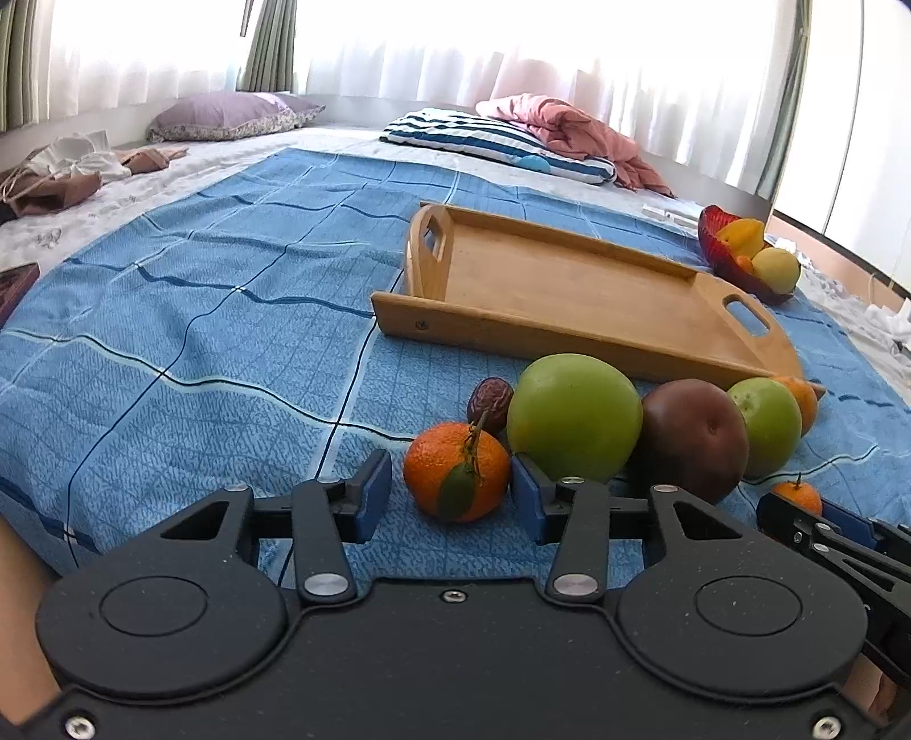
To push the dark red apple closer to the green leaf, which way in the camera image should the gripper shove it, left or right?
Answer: left
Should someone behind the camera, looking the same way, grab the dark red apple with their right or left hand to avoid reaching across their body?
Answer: right
